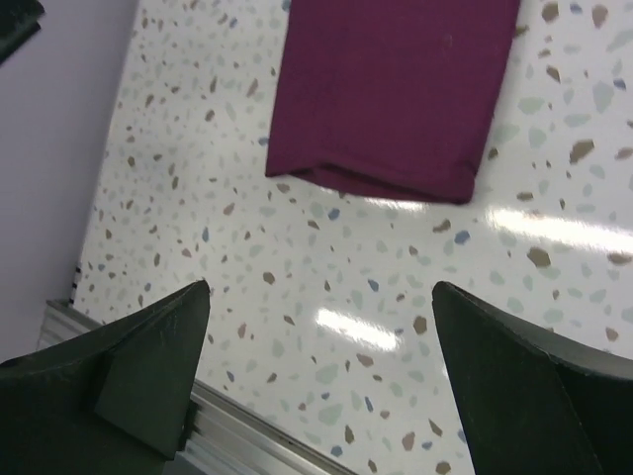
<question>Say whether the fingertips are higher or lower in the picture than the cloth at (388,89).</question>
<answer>lower</answer>
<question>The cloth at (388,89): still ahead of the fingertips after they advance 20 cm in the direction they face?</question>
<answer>yes</answer>
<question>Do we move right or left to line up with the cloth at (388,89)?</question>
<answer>right</answer>
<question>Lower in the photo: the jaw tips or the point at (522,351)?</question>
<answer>the point at (522,351)</answer>
